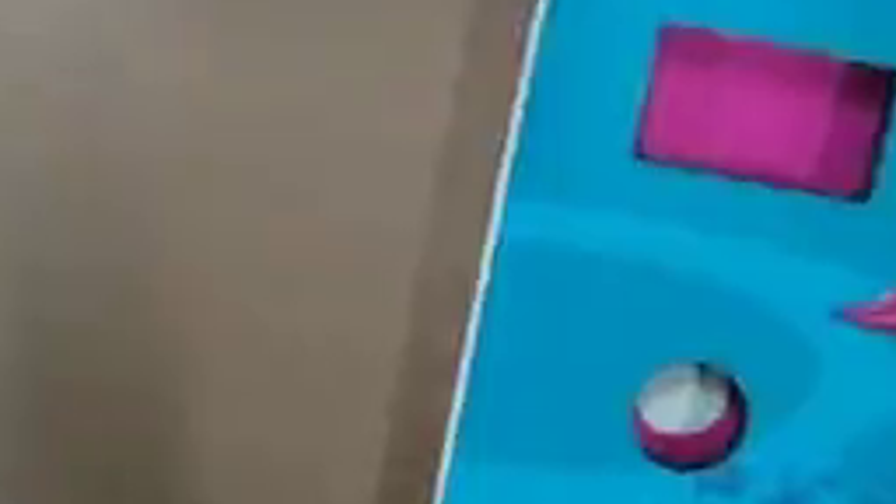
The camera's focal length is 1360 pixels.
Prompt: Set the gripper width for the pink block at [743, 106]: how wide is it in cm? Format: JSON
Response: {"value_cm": 1.4}

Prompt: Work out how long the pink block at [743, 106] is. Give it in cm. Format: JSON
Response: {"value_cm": 2.5}

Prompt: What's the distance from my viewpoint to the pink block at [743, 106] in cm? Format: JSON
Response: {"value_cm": 13.8}

